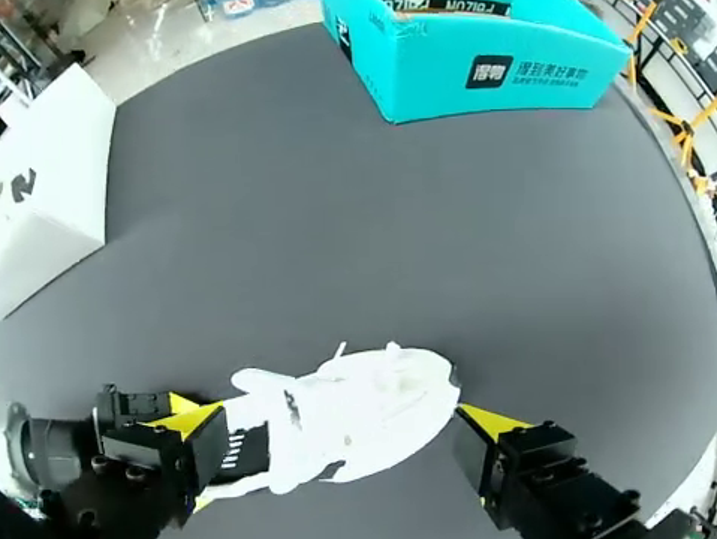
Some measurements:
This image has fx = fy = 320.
The distance from the camera to point x=357, y=231 comes out to 32.3 centimeters.
The distance from the camera to point x=214, y=400 comes out to 27.8 centimeters.
The distance from the camera to point x=532, y=71 comes out to 29.5 centimeters.
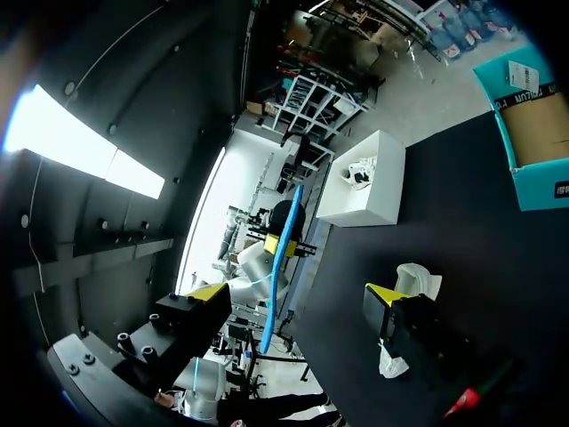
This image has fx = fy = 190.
The distance from the camera to point x=190, y=162 comes out to 420.3 centimeters.
The distance from the camera to point x=372, y=266 comes out to 58.8 centimeters.
The distance from the camera to point x=317, y=92 comes out to 330.8 centimeters.
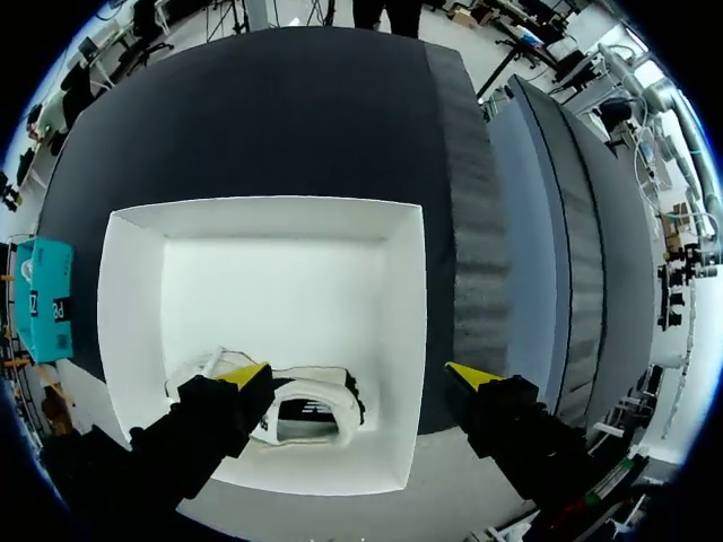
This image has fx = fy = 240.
The distance from the camera to point x=158, y=262 comes out to 28.8 centimeters.
The distance from the camera to point x=297, y=320 comes out to 32.2 centimeters.
The distance from the camera to point x=296, y=285 comes out to 32.7 centimeters.
